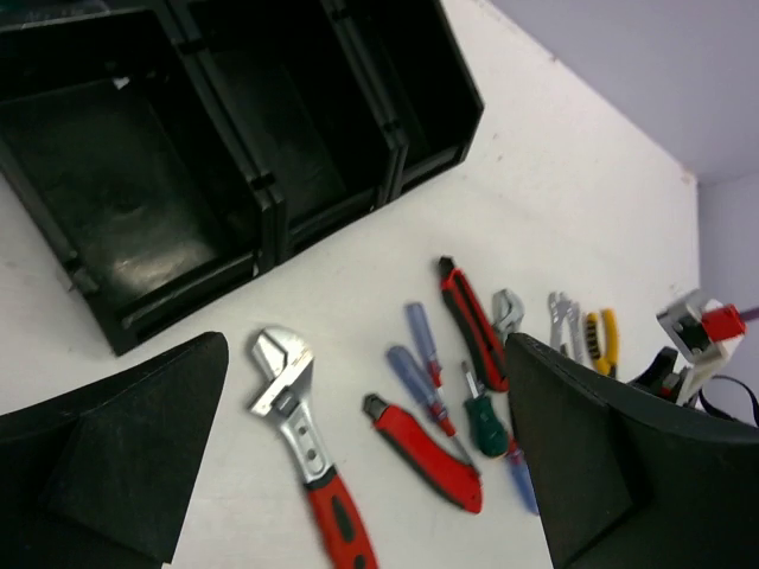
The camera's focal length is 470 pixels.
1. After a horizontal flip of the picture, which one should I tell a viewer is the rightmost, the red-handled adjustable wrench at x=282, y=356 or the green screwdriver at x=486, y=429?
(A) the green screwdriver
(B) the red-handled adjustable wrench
(B)
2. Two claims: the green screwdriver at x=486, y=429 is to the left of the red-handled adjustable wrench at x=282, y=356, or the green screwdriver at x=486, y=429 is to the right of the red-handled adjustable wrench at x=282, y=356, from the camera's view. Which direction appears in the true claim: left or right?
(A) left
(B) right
(B)
